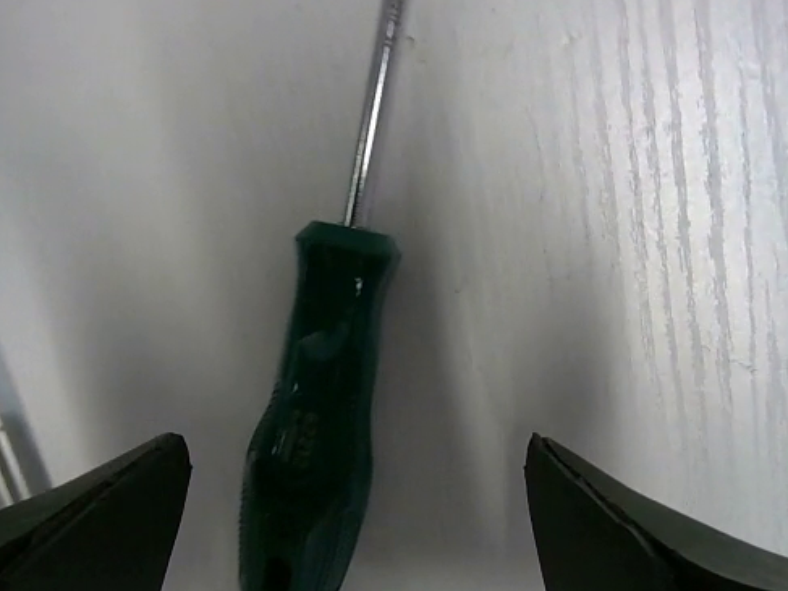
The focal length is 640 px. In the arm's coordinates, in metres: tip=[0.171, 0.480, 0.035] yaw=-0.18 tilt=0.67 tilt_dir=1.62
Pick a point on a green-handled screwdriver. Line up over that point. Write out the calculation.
Green-handled screwdriver: pixel (308, 463)
Where the gripper would land: (355, 451)
Error right in the image ≈ -0.008 m
Error up in the image ≈ 0.000 m
Image right, in the arm's axes = (cos(yaw), sin(yaw)) = (cos(-0.18), sin(-0.18)) = (0.984, -0.179)
Image up, in the arm's axes = (-sin(yaw), cos(yaw)) = (0.179, 0.984)
Move = error right * image right + error up * image up = -0.008 * (0.984, -0.179) + 0.000 * (0.179, 0.984) = (-0.008, 0.001) m
Target = tip + move = (0.171, 0.480) + (-0.008, 0.001) = (0.163, 0.481) m
Distance to move = sqrt((-0.008)^2 + 0.001^2) = 0.008 m
Already lined up (within 0.02 m)? 0.008 < 0.02, so yes
